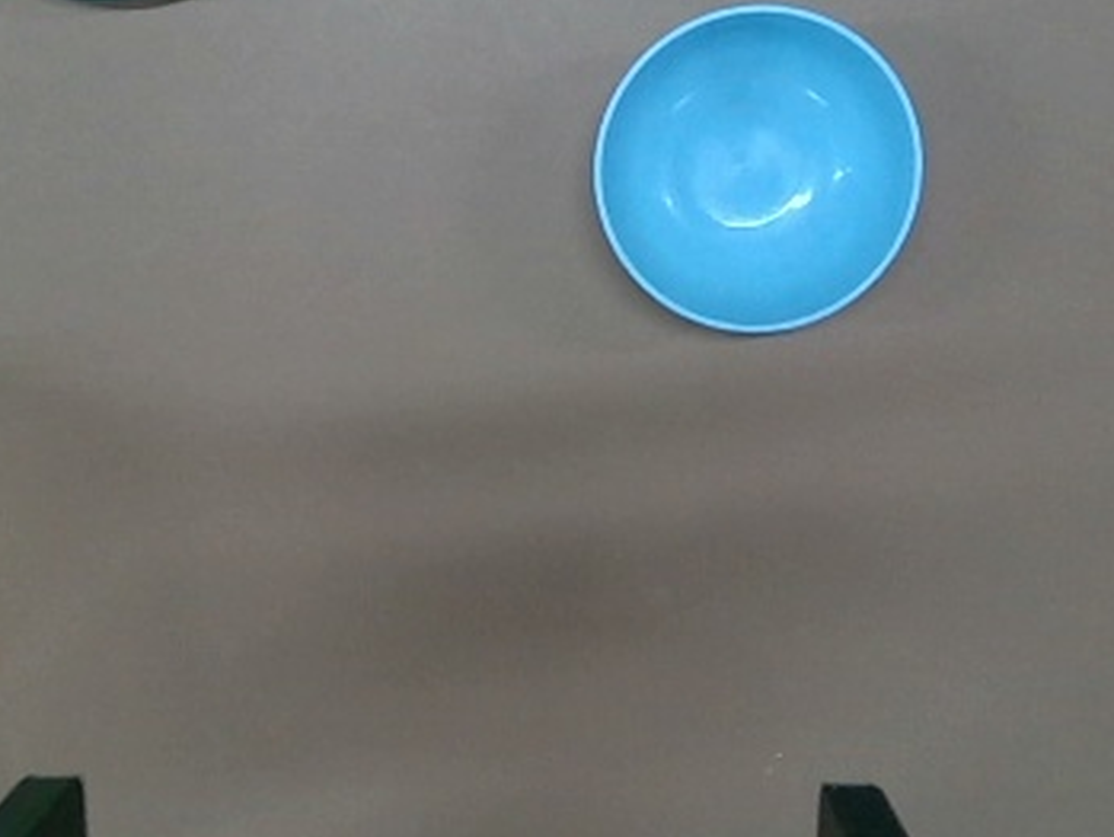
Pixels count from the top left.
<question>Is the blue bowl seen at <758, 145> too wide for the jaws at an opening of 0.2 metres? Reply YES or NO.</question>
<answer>NO</answer>
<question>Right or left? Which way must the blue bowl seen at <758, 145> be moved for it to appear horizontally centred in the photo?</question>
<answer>Left</answer>
